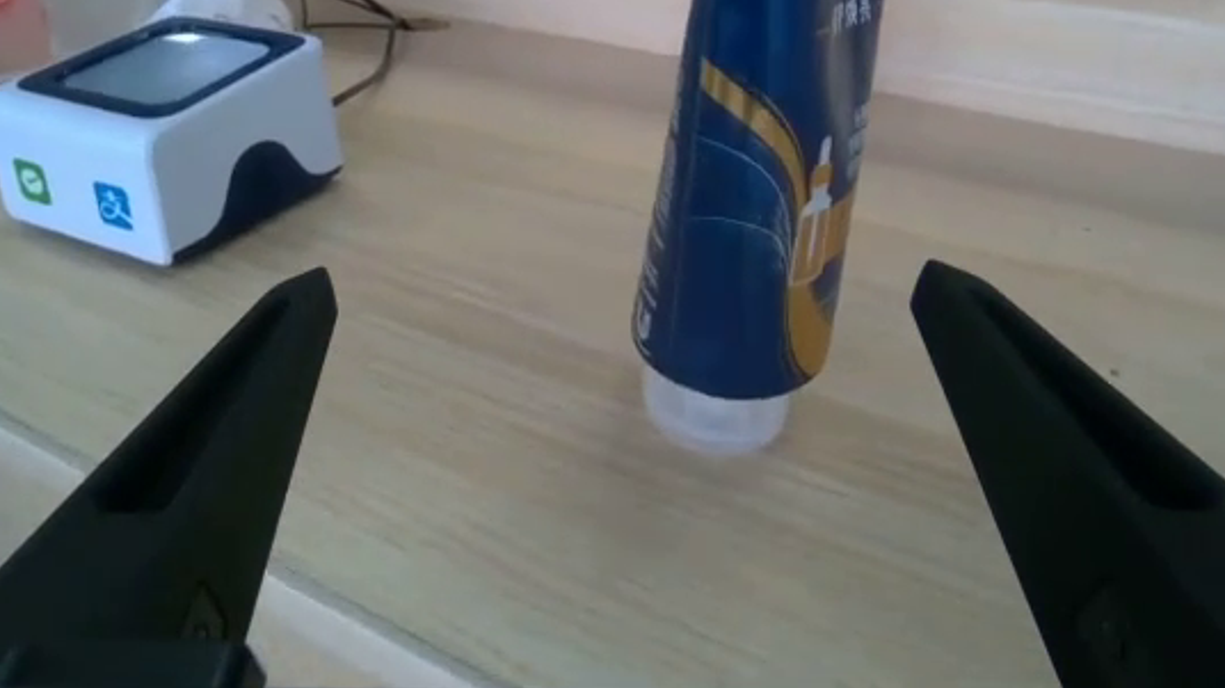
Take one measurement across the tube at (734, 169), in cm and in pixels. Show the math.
True span: about 4.9 cm
Edge pixels: (664, 158), (856, 190)
Span in the image = sqrt((856 - 664)^2 + (190 - 158)^2) = 195 px
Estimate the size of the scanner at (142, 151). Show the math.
True span: about 14.6 cm
Edge pixels: (8, 208), (324, 75)
Span in the image = sqrt((324 - 8)^2 + (208 - 75)^2) = 343 px
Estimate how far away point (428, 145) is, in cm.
42.8
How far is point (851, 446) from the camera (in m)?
0.24
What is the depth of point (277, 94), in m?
0.33
